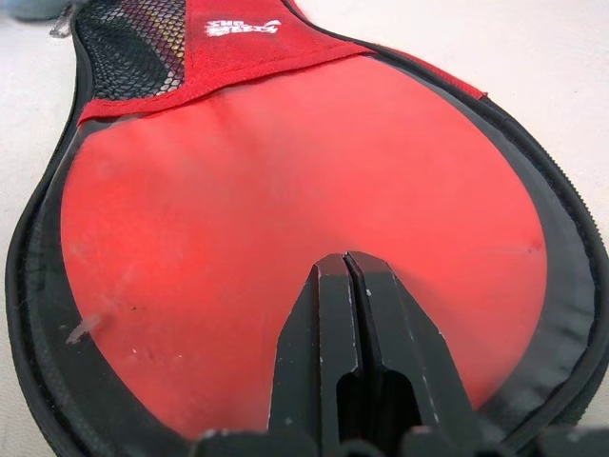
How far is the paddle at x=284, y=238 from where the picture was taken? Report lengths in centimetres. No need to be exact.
Roughly 11 cm.
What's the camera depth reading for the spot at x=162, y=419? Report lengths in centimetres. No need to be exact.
Roughly 9 cm.
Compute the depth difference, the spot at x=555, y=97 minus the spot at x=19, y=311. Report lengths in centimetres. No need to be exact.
Roughly 6 cm.
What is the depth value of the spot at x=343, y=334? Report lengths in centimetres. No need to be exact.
Roughly 7 cm.
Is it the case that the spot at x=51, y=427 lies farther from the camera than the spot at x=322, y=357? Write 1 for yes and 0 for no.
1
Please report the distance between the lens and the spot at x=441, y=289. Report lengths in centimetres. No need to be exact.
Roughly 10 cm.
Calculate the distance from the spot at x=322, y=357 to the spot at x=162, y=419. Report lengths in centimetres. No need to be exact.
Roughly 5 cm.
